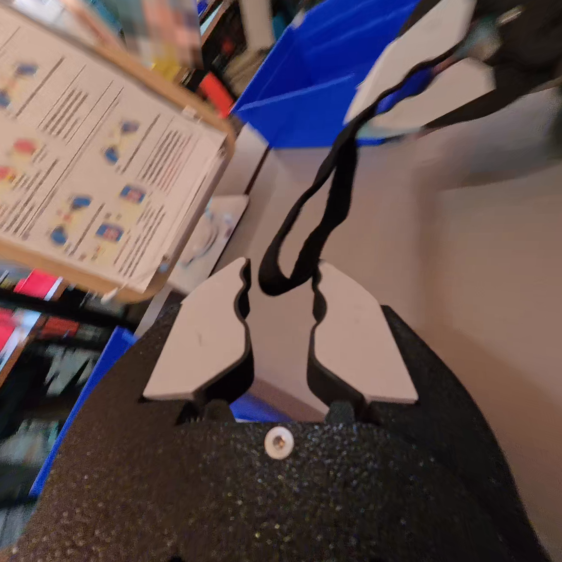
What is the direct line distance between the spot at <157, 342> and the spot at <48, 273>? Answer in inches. approximately 12.9 in
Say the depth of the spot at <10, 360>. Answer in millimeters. approximately 1141 mm
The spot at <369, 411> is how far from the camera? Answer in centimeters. approximately 6.2 cm
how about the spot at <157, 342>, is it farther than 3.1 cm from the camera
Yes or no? yes
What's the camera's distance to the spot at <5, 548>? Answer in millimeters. approximately 1852 mm
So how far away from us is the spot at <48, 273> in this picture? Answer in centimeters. approximately 29.1 cm
